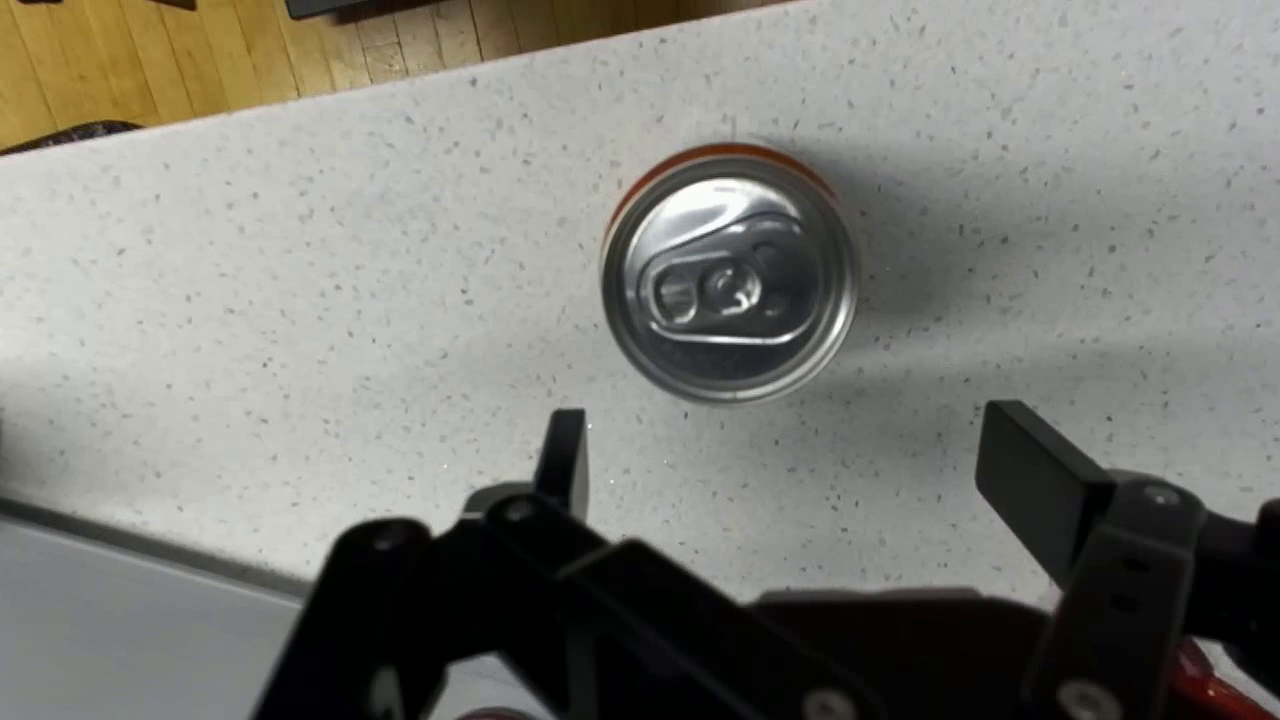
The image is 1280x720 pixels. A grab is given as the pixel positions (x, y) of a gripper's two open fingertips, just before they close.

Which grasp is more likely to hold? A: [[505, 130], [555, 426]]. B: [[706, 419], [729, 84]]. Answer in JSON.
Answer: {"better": "B", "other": "misses"}

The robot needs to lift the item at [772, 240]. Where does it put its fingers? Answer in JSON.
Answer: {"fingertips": [[574, 280], [888, 245]]}

